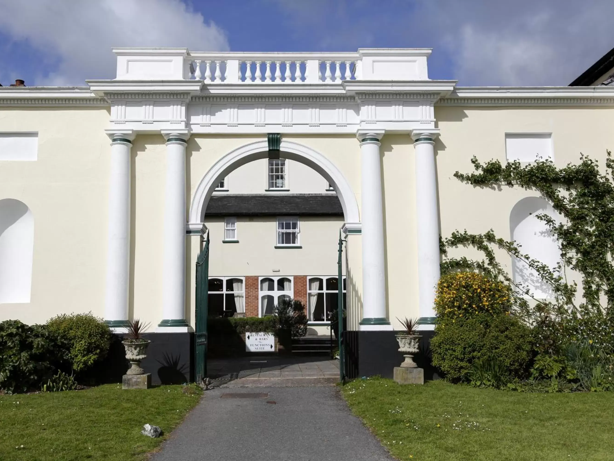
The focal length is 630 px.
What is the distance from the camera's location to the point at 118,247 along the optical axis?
12.1 metres

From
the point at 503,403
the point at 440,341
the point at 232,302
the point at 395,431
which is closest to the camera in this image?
the point at 395,431

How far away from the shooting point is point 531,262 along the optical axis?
41.9 ft

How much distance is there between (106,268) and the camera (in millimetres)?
12198

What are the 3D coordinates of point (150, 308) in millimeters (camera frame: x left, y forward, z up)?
(3053, 12204, -1513)

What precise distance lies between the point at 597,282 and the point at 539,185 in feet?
7.29

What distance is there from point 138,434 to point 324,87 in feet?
25.2

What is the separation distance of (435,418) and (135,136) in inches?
313

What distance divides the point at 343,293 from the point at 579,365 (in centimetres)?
791

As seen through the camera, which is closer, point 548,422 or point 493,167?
point 548,422

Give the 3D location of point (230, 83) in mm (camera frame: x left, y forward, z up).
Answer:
(1541, 12579, 2935)

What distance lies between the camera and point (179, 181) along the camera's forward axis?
12376 millimetres

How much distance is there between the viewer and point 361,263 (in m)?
12.7

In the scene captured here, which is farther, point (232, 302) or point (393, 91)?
point (232, 302)

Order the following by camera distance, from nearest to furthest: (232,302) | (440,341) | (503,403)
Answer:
(503,403) < (440,341) < (232,302)

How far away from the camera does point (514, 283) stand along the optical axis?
500 inches

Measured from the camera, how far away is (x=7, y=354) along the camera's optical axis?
407 inches

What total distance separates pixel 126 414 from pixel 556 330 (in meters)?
7.83

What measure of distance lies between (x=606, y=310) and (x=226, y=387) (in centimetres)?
751

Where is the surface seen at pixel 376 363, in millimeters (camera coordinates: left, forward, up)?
(-1324, 11975, -2529)

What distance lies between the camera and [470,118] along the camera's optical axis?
43.1 feet

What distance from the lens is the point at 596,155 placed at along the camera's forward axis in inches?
519

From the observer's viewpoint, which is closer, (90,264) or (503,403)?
(503,403)
